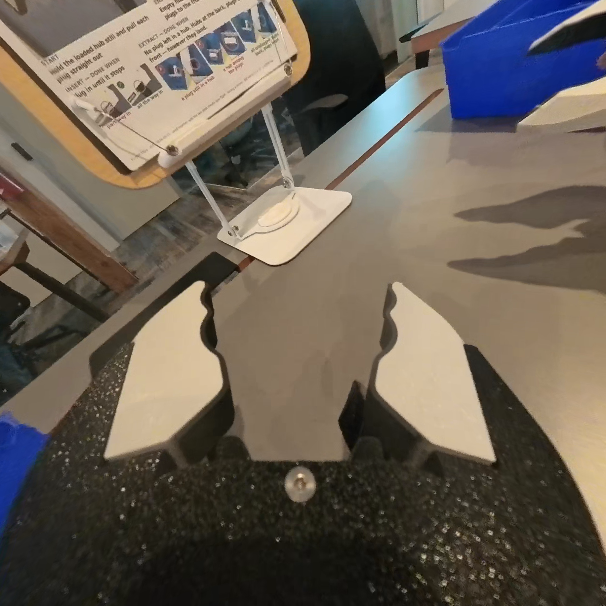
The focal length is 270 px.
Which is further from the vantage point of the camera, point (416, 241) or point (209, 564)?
point (416, 241)

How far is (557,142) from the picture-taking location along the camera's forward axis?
0.994ft

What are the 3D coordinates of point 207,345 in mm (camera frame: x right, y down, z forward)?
(-34, 15, 94)

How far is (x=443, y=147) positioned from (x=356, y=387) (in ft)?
1.245

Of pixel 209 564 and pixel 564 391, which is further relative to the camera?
pixel 564 391

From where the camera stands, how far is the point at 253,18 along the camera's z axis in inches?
12.73

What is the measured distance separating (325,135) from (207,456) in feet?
3.473

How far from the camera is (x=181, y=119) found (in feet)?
0.988

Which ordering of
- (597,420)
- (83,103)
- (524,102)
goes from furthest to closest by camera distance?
(524,102) > (83,103) > (597,420)

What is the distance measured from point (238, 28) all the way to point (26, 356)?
90.82 inches

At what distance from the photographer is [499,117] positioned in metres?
0.383

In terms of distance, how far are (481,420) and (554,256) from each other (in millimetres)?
232

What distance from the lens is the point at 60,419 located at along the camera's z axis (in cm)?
33.5

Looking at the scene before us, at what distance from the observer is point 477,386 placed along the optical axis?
75 millimetres

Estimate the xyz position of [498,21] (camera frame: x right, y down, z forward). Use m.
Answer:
(0.290, -0.419, 0.398)

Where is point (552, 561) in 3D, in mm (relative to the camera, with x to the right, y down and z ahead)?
(41, 43, 46)

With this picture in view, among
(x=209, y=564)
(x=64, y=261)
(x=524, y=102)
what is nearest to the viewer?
(x=209, y=564)

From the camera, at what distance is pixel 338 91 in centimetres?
106.0

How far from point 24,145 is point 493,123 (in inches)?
148.31

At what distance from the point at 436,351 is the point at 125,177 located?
0.345 meters

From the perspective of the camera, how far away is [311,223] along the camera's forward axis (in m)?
0.392

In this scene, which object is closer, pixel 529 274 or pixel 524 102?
pixel 529 274

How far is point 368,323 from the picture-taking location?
24.9 centimetres
